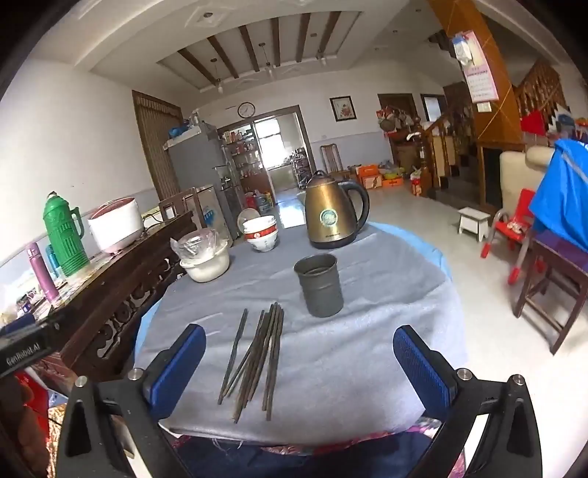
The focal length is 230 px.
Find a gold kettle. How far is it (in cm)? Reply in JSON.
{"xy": [330, 217], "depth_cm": 65.5}
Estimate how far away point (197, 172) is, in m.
2.769
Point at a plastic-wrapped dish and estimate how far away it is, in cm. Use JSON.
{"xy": [206, 257], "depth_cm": 67.5}
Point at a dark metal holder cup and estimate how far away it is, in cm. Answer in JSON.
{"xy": [321, 285], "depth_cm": 39.6}
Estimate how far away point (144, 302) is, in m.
0.647
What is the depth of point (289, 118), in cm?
415.9
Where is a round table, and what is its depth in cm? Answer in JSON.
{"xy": [367, 353], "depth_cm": 31.5}
